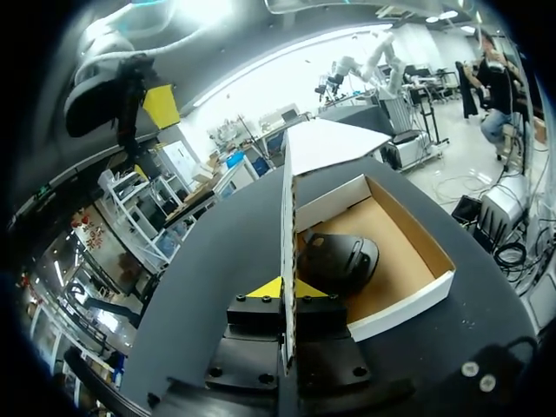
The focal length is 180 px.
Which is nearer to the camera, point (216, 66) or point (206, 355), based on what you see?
point (206, 355)

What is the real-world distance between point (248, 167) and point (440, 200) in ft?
7.033

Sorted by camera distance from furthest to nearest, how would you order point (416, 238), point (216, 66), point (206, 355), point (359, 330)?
point (216, 66)
point (206, 355)
point (416, 238)
point (359, 330)

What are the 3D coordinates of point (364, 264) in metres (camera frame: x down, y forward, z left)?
(0.056, 0.186, -0.088)

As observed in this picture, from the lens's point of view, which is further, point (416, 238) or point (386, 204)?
point (386, 204)

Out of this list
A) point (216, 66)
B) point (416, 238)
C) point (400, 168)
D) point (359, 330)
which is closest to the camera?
point (359, 330)

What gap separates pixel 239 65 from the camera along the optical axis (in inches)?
123.11

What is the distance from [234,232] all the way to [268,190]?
7.27 inches

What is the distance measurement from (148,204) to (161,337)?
303.7cm

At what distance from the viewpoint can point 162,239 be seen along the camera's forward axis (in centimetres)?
253.1

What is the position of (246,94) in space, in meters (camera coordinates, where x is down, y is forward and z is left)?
(-3.004, 3.764, 0.985)

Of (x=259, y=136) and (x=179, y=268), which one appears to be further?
(x=259, y=136)

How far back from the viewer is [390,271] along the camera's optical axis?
0.169 metres

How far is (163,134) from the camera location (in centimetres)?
362.8

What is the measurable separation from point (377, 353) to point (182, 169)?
420.5 centimetres

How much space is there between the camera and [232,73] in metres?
3.221

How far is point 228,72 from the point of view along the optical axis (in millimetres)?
3201

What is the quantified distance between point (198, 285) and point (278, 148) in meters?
4.030

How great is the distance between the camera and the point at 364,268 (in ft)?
0.602

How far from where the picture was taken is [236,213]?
56.6 cm

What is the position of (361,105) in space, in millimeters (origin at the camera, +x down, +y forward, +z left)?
(-839, 1134, -582)

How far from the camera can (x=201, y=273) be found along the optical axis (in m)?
0.374

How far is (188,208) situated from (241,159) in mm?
927
